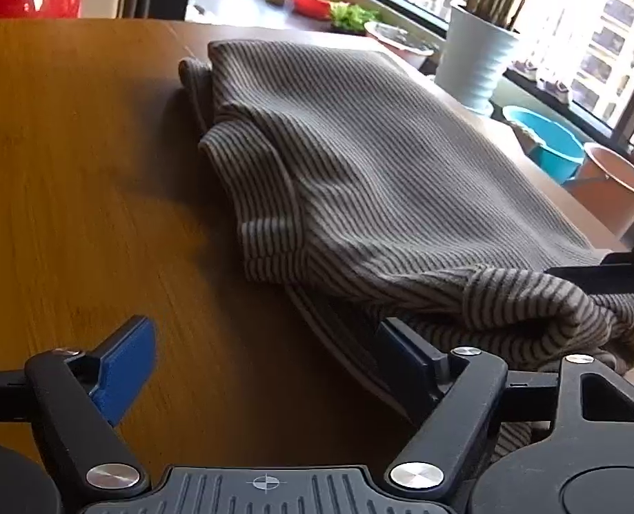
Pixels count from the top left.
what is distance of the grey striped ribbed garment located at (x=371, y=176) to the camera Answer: Approx. 251 millimetres
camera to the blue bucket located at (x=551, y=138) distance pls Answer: Approx. 1769 millimetres
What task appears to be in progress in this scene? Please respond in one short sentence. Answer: The task appears to be handling or folding a garment on a table with grippers.
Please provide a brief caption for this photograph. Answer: Striped garment on a wooden table
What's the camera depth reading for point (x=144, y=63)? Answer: Approx. 362 millimetres
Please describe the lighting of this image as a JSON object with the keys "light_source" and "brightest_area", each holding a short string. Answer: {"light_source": "daylight from the window", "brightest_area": "upper right"}
